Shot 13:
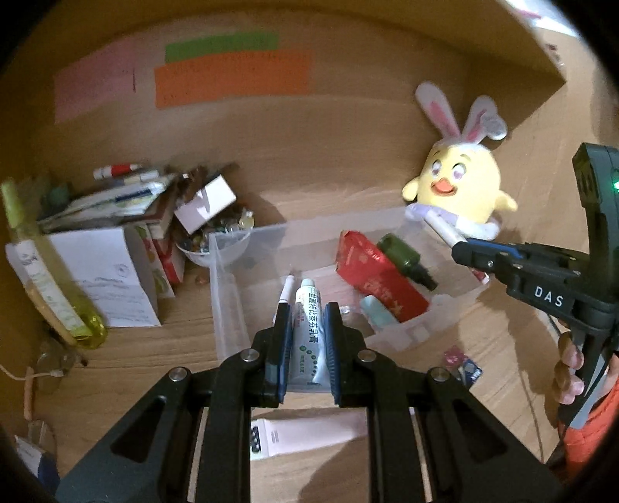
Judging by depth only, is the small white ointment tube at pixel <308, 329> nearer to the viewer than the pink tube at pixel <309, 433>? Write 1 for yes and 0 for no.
1

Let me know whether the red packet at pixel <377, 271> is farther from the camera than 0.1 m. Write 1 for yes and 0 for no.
1

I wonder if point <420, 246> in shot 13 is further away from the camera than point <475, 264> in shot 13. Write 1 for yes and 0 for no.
1

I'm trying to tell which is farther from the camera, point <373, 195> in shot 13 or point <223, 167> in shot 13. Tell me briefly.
point <373, 195> in shot 13

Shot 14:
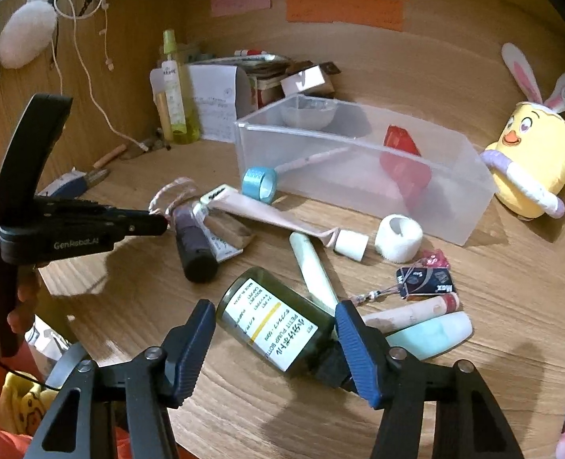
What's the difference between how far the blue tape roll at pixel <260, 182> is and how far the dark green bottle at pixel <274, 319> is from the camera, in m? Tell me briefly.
by 0.117 m

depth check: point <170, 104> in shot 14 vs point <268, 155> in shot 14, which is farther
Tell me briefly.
Point <170, 104> in shot 14 is the more distant one.

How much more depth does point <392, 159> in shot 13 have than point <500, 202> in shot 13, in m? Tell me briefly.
by 0.110 m

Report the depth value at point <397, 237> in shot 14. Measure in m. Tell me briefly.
Depth: 0.178 m.

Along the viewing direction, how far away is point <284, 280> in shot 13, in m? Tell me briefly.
Looks like 0.296 m.

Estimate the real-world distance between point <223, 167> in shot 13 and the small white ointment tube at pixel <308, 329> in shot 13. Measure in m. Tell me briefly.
Approximately 0.276 m.

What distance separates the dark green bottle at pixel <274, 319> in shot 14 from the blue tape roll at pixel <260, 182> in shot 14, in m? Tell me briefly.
Looks like 0.146 m.

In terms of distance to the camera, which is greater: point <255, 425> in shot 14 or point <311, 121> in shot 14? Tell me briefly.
Point <311, 121> in shot 14 is further away.

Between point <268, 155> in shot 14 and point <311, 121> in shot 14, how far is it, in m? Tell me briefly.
Estimated: 0.156 m.

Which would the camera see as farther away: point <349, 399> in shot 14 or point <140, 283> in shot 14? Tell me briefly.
My answer is point <140, 283> in shot 14.

